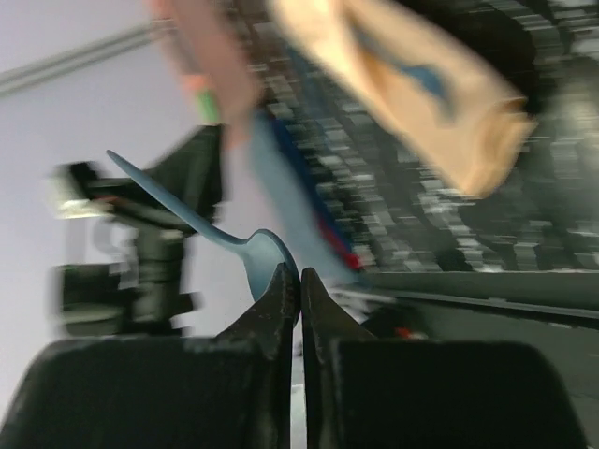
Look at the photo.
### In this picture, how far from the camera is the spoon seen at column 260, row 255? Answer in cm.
15.9 cm.

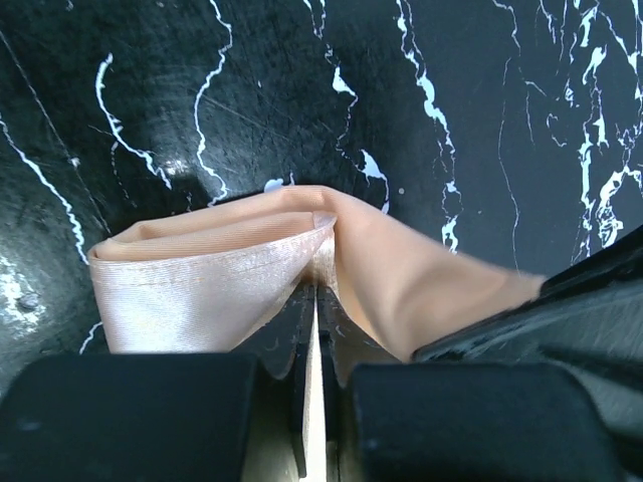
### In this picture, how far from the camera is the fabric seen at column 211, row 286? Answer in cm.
11.9 cm.

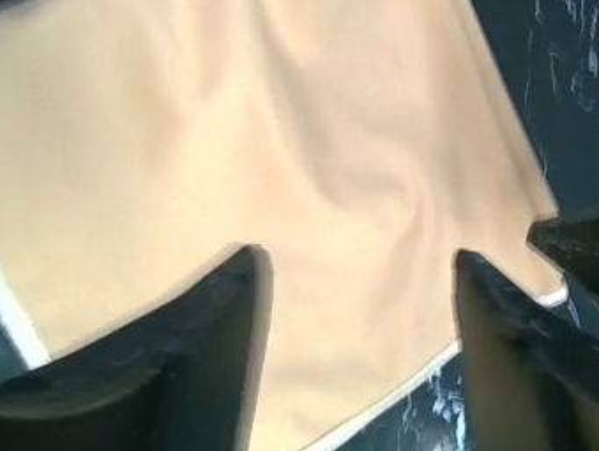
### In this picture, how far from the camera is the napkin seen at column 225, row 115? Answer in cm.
29.8 cm.

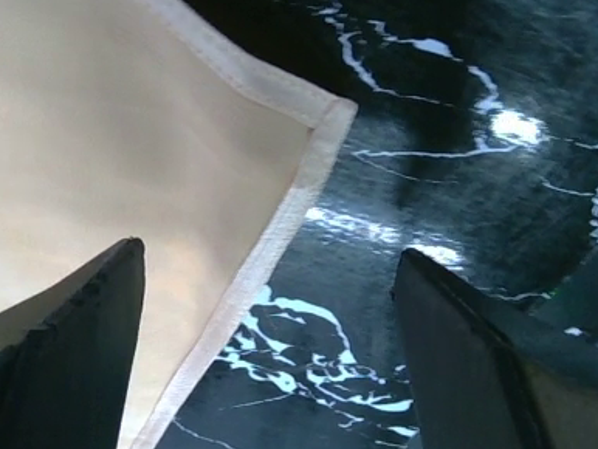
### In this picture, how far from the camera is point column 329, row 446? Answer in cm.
24.1 cm.

